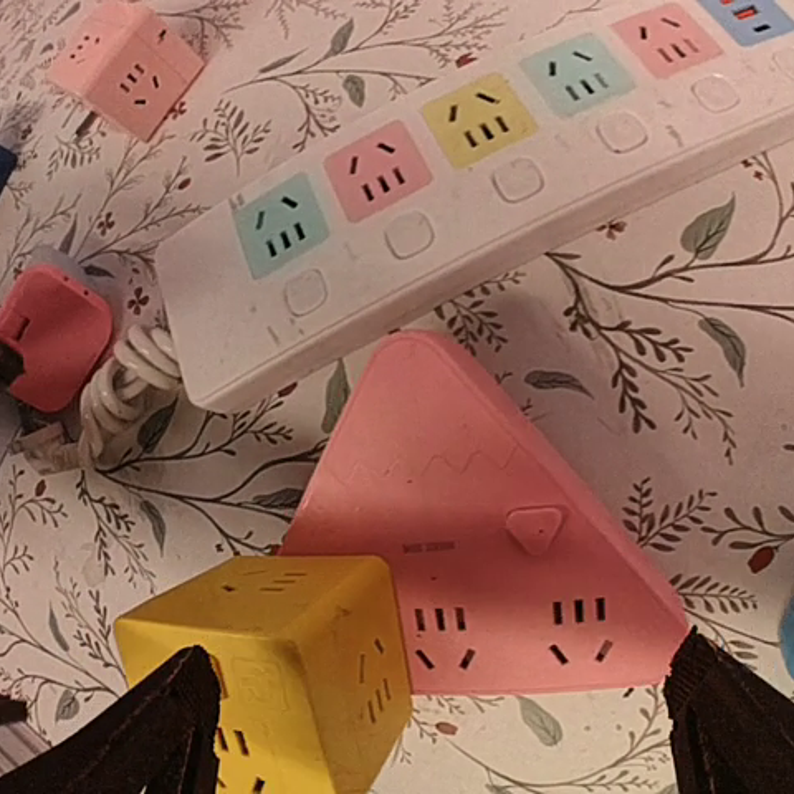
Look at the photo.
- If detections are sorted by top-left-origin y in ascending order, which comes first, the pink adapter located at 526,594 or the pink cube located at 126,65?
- the pink cube
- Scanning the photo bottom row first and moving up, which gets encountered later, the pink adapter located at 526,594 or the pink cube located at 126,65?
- the pink cube
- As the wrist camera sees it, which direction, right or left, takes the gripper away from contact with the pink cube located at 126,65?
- right
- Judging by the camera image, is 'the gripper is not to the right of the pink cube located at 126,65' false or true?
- false
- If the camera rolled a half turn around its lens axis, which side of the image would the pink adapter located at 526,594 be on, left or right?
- left
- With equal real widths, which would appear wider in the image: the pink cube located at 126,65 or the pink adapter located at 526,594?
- the pink adapter
